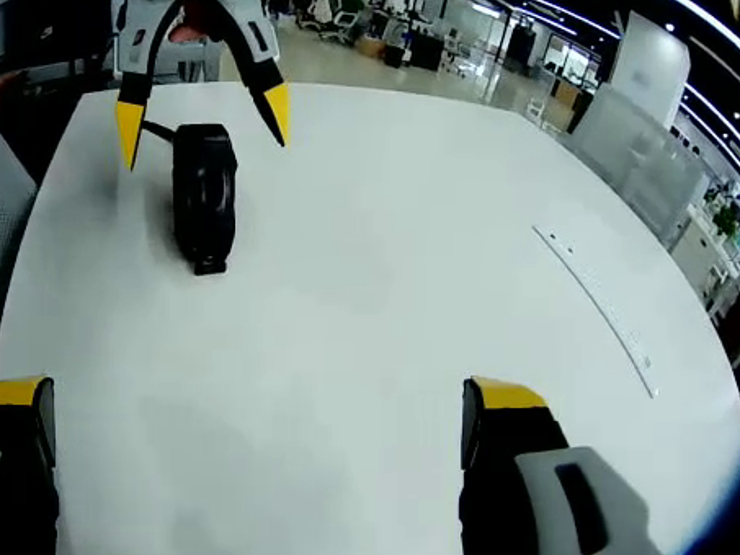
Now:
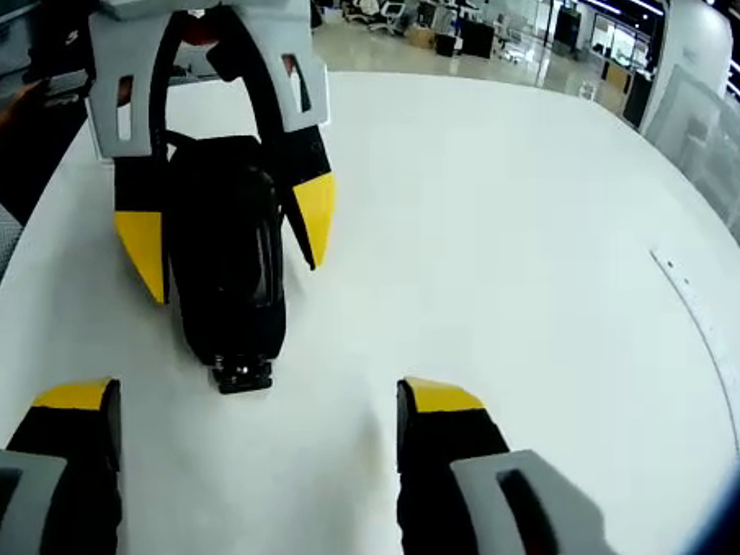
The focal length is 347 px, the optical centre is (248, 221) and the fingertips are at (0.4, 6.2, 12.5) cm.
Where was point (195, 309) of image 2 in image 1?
[179, 211]
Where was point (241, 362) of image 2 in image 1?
[209, 252]
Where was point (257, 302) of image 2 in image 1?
[219, 212]
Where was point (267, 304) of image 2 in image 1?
[224, 213]
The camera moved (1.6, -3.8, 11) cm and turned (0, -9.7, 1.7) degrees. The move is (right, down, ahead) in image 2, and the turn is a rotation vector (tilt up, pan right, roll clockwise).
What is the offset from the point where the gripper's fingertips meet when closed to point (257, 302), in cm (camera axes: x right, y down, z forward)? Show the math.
Same point in image 1: (219, 212)
Lens distortion: small
Corrected for the turn = (219, 212) rotated by (0, 9.7, -1.7) degrees = (278, 212)
Shift in y = 212 − 302 = -90 px
Pixels from centre = 212 − 221 = -9 px
Depth = (focal length × move down − pixels from centre × move ahead) ÷ shift = (347 × (-3.8) − (-9) × 11) ÷ (-90) = (-1318.6 − (-99)) ÷ (-90) = -1219.6 ÷ (-90) = 13.6 cm
Right of the camera = (x − centre x) × depth ÷ focal length = (257 − 248) × 13.6 ÷ 347 = 0.4 cm
Down from the camera = (y − centre y) × depth ÷ focal length = (302 − 221) × 13.6 ÷ 347 = 3.2 cm
From the fingertips = (right, down, depth) − fingertips = (0.4, 3.2, 13.6) − (0.4, 6.2, 12.5) = (0.0, -3.0, 1.1) cm
Between the fingers? no
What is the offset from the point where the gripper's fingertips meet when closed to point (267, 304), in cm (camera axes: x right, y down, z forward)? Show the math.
Same point in image 1: (224, 213)
Lens distortion: small
Corrected for the turn = (224, 213) rotated by (0, 9.7, -1.7) degrees = (283, 213)
Shift in y = 213 − 304 = -91 px
Pixels from centre = 213 − 221 = -8 px
Depth = (focal length × move down − pixels from centre × move ahead) ÷ shift = (347 × (-3.8) − (-8) × 11) ÷ (-91) = (-1318.6 − (-88)) ÷ (-91) = -1230.6 ÷ (-91) = 13.5 cm
Right of the camera = (x − centre x) × depth ÷ focal length = (267 − 248) × 13.5 ÷ 347 = 0.7 cm
Down from the camera = (y − centre y) × depth ÷ focal length = (304 − 221) × 13.5 ÷ 347 = 3.2 cm
From the fingertips = (right, down, depth) − fingertips = (0.7, 3.2, 13.5) − (0.4, 6.2, 12.5) = (0.3, -3.0, 1.0) cm
Between the fingers? no
